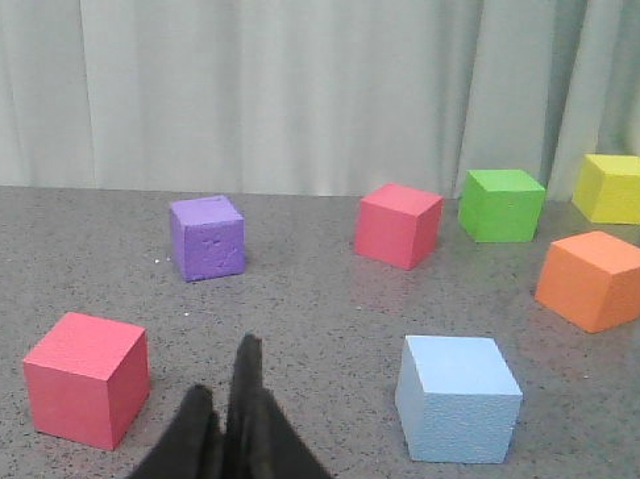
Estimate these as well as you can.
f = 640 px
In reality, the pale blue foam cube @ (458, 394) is 9 centimetres wide.
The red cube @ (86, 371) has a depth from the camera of 40 centimetres.
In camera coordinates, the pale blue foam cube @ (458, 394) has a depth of 39 centimetres.
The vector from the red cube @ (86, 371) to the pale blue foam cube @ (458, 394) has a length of 23 centimetres.
